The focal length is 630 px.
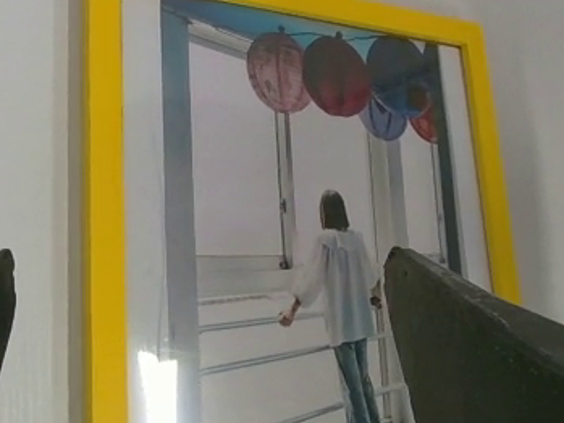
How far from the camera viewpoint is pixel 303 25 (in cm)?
46.6

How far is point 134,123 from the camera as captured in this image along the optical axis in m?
0.383

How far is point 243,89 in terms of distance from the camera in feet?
1.406

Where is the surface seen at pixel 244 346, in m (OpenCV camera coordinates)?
(-0.024, 0.084, 0.396)

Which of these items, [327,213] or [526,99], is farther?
[526,99]

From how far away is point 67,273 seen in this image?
0.346 m

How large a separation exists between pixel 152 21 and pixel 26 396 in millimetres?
241

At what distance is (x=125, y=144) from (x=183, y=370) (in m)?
0.140

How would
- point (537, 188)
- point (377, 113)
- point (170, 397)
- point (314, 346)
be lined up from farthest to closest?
point (537, 188) → point (377, 113) → point (314, 346) → point (170, 397)

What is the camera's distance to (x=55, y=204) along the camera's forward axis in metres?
0.349

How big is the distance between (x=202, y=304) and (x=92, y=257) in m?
0.075

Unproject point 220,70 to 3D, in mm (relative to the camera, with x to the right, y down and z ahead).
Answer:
(-42, -96, 422)

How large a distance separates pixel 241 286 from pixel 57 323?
0.117 metres

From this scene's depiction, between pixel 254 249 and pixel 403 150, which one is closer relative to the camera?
pixel 254 249

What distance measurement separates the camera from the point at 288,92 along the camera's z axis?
1.470ft

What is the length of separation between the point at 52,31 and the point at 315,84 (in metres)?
0.190

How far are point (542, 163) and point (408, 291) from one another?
1.603 feet

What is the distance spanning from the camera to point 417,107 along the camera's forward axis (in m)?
0.512

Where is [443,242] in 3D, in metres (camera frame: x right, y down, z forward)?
(0.121, 0.024, 0.500)

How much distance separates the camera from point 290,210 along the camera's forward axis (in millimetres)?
431

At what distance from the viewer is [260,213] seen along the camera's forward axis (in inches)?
16.48

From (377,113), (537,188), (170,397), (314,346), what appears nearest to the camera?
(170,397)

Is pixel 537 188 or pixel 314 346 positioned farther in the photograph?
pixel 537 188
